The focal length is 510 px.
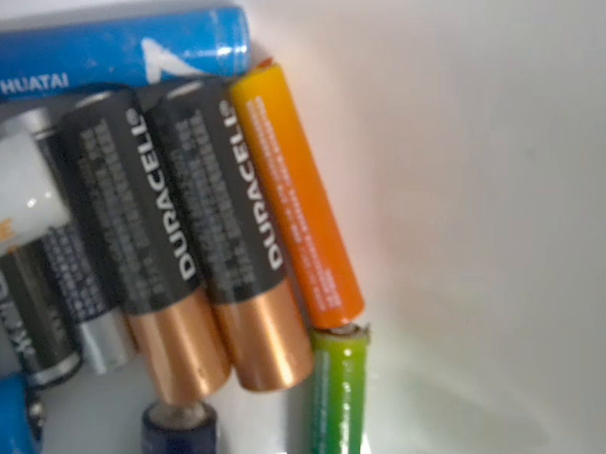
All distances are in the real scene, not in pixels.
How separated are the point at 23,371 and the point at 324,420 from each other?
53mm

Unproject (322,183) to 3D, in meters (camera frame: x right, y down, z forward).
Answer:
(0.002, -0.007, 0.090)

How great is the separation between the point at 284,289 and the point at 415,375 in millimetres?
36

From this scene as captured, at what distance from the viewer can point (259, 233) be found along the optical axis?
0.270 feet

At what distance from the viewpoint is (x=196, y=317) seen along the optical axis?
0.267 feet

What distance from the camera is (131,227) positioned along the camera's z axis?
0.074 meters

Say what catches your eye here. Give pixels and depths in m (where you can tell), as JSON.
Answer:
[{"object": "box floor", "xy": [568, 101]}, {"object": "dark blue battery", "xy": [179, 452], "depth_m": 0.085}]

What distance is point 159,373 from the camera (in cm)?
8.1

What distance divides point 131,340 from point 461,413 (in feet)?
0.220

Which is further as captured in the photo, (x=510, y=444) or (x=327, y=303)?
(x=510, y=444)

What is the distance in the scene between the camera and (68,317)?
0.252ft

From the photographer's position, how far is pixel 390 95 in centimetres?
9.5

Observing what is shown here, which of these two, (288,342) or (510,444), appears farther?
(510,444)

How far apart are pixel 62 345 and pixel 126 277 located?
1.5 centimetres

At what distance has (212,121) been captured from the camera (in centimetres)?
7.7

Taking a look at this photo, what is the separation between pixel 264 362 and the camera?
85mm

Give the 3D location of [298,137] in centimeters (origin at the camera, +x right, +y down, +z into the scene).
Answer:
(-0.1, -1.4, 8.5)
